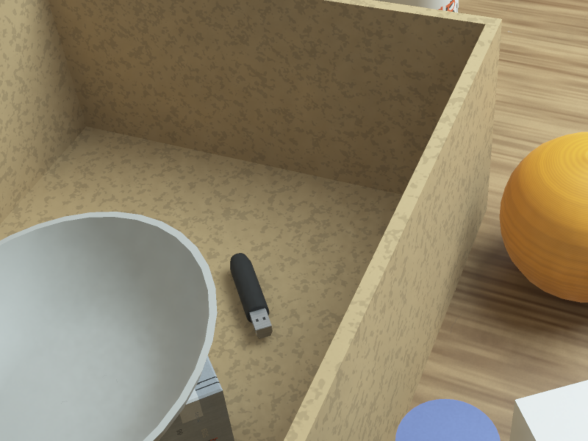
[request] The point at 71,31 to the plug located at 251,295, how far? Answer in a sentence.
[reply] The direct distance between the point at 71,31 and the plug located at 251,295 works out to 19.5 centimetres.
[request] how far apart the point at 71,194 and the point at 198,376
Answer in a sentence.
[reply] The distance from the point at 71,194 to the point at 198,376 is 25.0 centimetres.
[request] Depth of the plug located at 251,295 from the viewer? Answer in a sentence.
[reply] The photo places the plug located at 251,295 at a depth of 46.0 centimetres.
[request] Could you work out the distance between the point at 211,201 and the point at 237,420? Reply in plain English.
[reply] Straight-line distance, the point at 211,201 to the point at 237,420: 14.9 centimetres.
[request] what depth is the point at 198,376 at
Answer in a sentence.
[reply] Along the camera's viewing axis, the point at 198,376 is 32.4 centimetres out.
